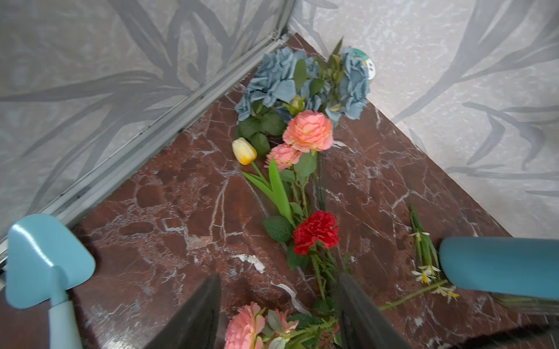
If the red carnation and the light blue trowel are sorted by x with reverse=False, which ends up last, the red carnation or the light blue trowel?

The red carnation.

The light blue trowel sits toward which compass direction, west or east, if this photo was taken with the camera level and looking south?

East.

